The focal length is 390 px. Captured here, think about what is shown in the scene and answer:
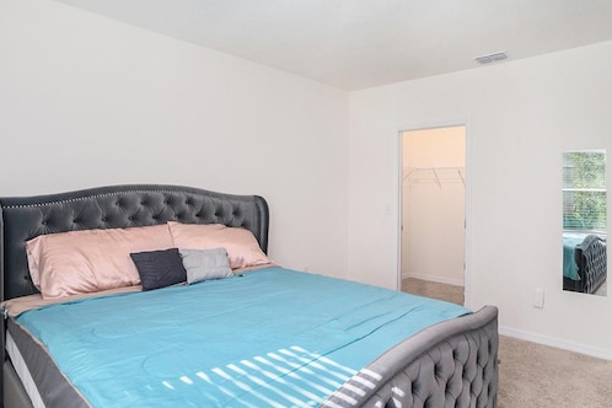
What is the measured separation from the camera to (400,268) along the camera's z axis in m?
4.47

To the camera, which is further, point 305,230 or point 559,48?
point 305,230

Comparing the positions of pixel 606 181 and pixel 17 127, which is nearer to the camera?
pixel 17 127

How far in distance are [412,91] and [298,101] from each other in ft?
4.12

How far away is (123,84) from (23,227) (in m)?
1.20

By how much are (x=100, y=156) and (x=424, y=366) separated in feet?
7.95

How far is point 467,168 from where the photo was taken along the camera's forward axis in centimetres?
391

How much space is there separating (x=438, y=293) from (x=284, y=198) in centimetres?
240

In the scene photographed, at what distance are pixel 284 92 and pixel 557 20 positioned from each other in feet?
7.68

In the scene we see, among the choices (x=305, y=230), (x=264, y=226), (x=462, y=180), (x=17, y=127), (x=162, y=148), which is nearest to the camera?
(x=17, y=127)

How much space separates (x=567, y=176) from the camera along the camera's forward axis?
3.34m

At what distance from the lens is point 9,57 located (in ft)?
7.47

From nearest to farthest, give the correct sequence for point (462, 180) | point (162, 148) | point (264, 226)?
point (162, 148)
point (264, 226)
point (462, 180)

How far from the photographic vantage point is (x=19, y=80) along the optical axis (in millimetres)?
2315

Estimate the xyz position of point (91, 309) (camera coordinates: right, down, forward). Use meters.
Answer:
(-1.07, 0.52, 1.93)

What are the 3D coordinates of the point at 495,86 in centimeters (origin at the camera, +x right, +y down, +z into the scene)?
(178, -111, 369)

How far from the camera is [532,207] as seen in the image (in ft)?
11.6

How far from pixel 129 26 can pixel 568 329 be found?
4257 mm

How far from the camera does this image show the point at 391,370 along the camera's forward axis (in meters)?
1.29

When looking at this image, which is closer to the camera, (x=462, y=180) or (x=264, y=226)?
(x=264, y=226)

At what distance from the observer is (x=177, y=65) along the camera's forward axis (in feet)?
10.1

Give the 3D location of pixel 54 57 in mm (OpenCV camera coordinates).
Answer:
(-1634, -954, 2450)

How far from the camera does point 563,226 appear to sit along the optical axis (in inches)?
133
